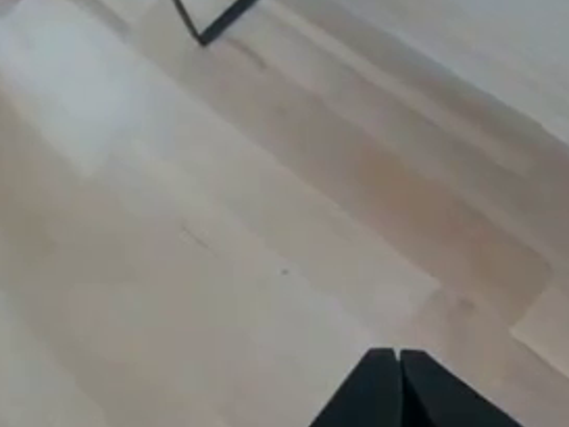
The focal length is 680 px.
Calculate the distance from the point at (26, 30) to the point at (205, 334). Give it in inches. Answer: 12.4 in
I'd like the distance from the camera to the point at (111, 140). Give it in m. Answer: 0.493 m
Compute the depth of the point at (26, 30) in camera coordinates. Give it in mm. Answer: 570 mm
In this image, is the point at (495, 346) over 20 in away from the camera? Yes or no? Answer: no
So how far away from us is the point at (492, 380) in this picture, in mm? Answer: 346 mm
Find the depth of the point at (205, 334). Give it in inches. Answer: 15.9 in
